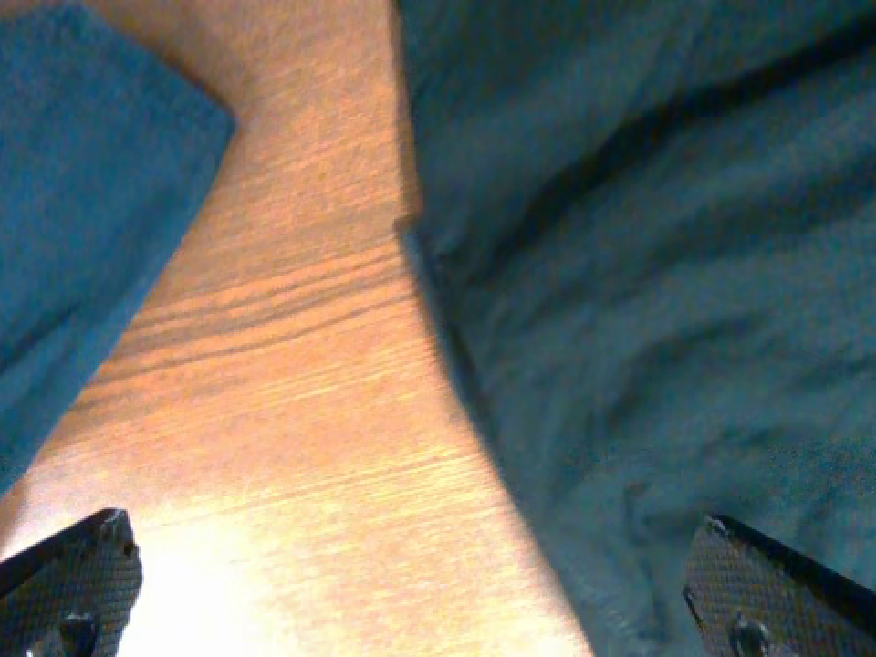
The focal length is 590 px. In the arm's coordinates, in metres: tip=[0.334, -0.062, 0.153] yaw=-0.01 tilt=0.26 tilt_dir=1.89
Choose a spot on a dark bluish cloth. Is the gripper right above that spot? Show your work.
Dark bluish cloth: pixel (30, 146)
Going straight down, the gripper lands at: (445, 347)
Error right in the image ≈ -0.180 m
Error up in the image ≈ 0.080 m
Image right, in the arm's axes = (cos(yaw), sin(yaw)) = (cos(-0.01), sin(-0.01)) = (1.000, -0.010)
Image up, in the arm's axes = (-sin(yaw), cos(yaw)) = (0.010, 1.000)
Move = error right × image right + error up × image up = -0.180 × (1.000, -0.010) + 0.080 × (0.010, 1.000) = (-0.179, 0.082) m
New position = tip + move = (0.334, -0.062) + (-0.179, 0.082) = (0.155, 0.020) m
Distance to move = √((-0.179)² + 0.082²) = 0.197 m
Lined up (within 0.02 m)? 0.197 ≥ 0.02, so no
